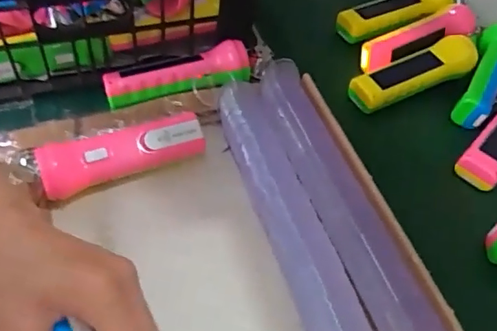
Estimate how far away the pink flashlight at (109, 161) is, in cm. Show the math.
Endpoints: (38, 176), (203, 134)
Real size ≈ 16.1 cm
Size in pixels = √((203 − 38)² + (176 − 134)²) = 170 px
Focal length ≈ 510 px
Distance = focal length × real size / size in pixels = 510 × 16.1 / 170 = 48.3 cm
